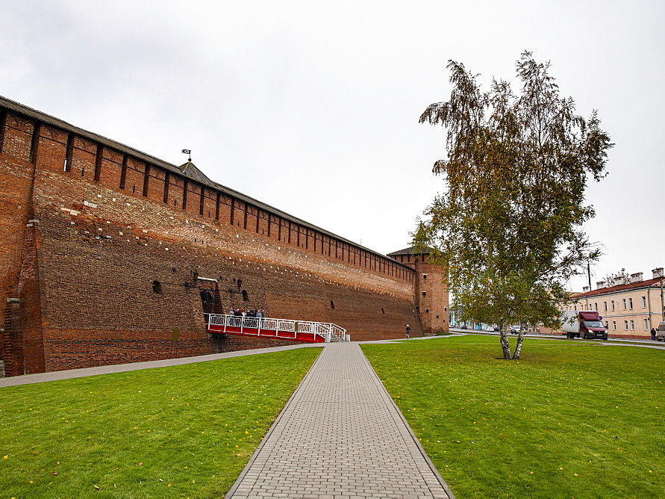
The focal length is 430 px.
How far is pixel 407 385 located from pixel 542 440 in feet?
15.4

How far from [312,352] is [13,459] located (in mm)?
14470

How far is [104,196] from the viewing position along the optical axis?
17193 mm

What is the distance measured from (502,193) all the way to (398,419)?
40.1 feet

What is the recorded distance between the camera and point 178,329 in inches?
748

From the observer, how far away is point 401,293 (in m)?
46.6

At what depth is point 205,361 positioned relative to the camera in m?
15.6

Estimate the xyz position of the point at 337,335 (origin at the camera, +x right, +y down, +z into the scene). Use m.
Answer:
(0.34, 5.86, 29.30)

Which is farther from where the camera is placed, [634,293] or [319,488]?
[634,293]

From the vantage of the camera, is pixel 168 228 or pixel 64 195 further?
pixel 168 228

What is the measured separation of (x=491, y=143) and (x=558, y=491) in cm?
1516

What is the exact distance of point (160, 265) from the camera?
19007 mm

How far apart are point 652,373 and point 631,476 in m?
10.4

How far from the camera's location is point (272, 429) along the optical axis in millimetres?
6794

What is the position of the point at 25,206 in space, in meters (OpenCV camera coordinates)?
(-10.61, -1.48, 14.56)

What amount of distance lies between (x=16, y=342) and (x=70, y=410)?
769cm

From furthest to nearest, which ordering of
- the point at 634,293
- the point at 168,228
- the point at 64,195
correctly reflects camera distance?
the point at 634,293
the point at 168,228
the point at 64,195

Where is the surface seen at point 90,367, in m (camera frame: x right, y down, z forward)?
(-8.28, 4.05, 14.51)

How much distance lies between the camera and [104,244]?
16624 millimetres

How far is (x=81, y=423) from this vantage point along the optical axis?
6.84 m

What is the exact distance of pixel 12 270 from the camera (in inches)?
549

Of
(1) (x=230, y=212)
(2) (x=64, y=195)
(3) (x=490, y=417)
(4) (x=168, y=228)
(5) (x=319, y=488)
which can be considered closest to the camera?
(5) (x=319, y=488)

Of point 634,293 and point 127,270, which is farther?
point 634,293
